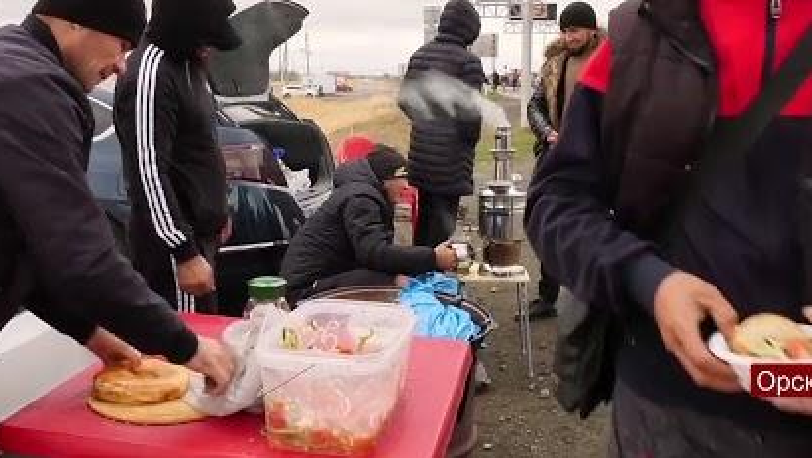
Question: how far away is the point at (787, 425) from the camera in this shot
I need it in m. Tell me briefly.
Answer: Depth: 1.61 m.

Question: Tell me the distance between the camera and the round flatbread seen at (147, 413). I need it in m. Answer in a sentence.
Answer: Its depth is about 1.98 m.

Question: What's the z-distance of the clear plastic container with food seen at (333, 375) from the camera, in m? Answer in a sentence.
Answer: It's about 1.83 m away.

